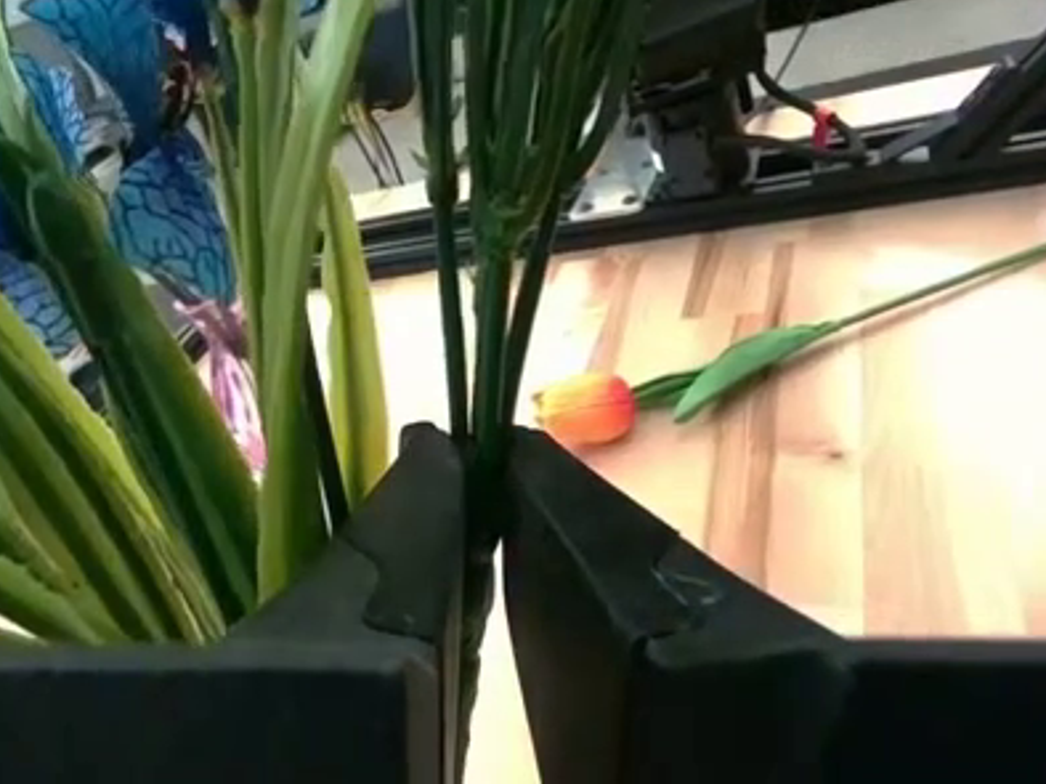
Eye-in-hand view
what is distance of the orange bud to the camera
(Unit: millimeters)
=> about 388 millimeters
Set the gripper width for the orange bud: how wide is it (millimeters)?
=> about 31 millimeters
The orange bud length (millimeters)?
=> about 44 millimeters
